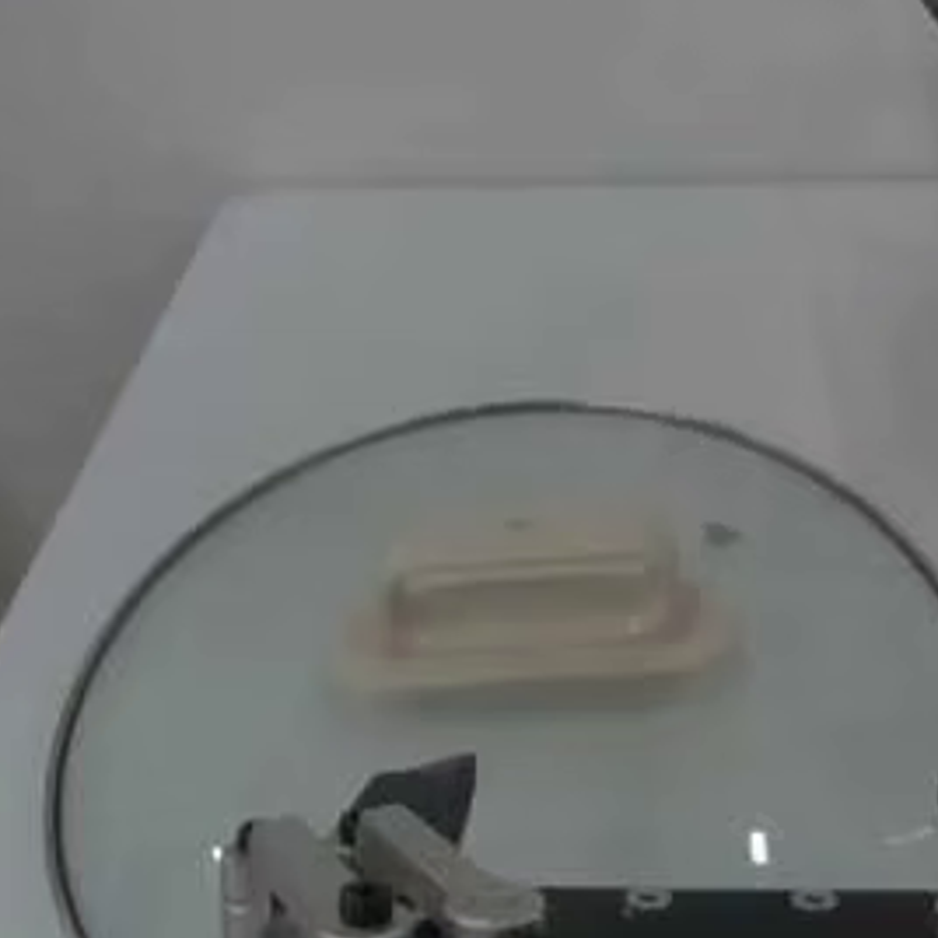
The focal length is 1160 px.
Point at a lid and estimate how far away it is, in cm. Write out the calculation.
Position in the image: (740, 771)
Edge pixels: (51, 860), (929, 570)
Apparent size = √((929 − 51)² + (860 − 570)²) = 925 px
Real size ≈ 27.1 cm
Depth = focal length × real size / apparent size = 1160 × 27.1 / 925 = 34.0 cm
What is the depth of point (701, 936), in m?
0.15
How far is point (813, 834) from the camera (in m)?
0.31
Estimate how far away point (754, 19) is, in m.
0.55
